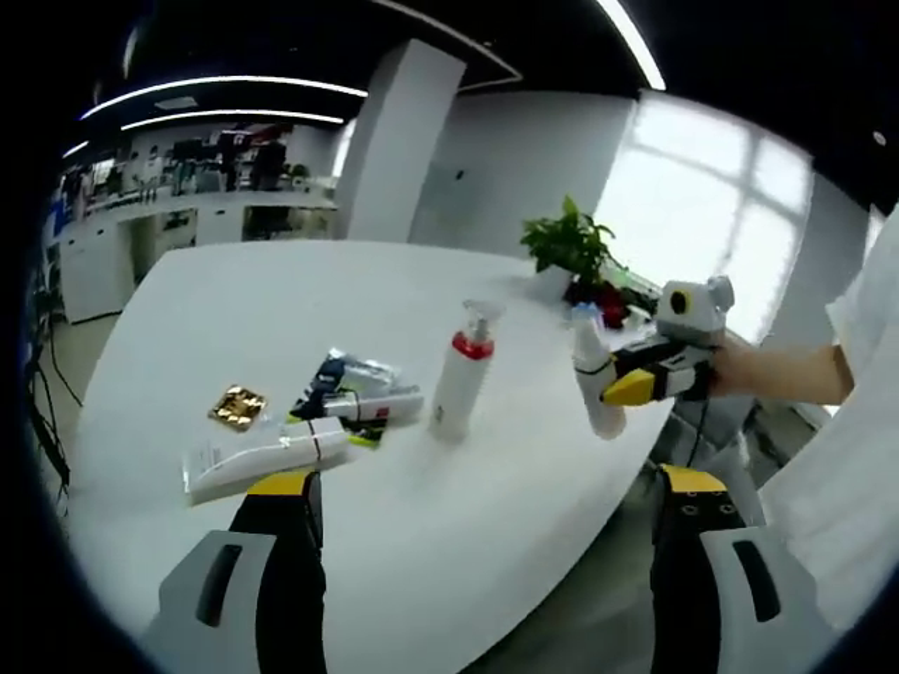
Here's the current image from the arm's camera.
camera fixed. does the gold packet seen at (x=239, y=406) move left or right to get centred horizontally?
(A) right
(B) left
(A) right
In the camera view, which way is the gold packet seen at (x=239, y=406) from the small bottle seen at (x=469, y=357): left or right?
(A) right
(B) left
(B) left
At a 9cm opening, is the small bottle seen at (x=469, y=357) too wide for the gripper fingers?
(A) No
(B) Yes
(A) No
